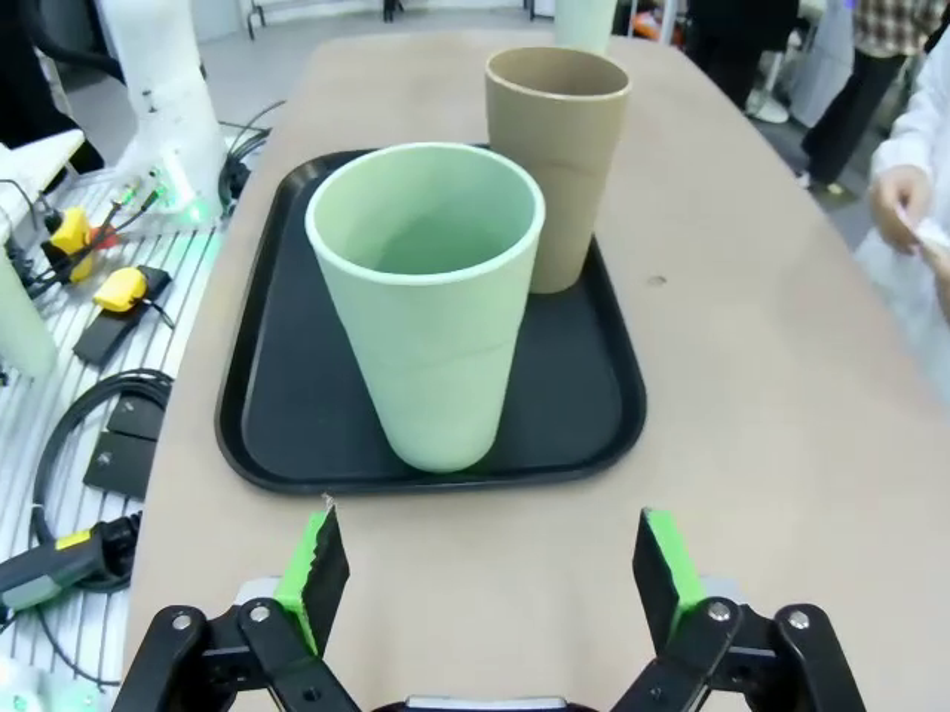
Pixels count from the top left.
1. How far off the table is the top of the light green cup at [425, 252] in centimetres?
Its top is 15.9 cm up.
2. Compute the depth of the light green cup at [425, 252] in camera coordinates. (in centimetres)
Approximately 25.2 cm.
